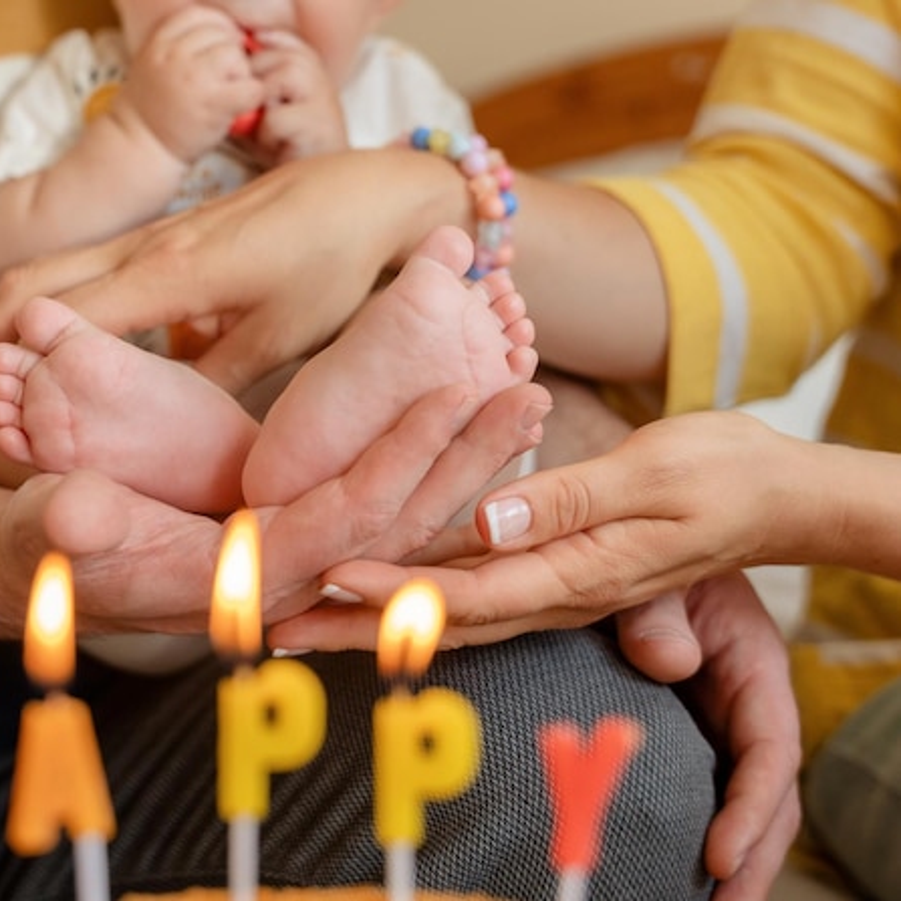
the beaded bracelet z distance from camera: 71 cm
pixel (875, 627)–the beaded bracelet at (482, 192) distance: 25 cm
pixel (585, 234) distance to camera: 74 cm
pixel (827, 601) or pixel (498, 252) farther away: Pixel (827, 601)
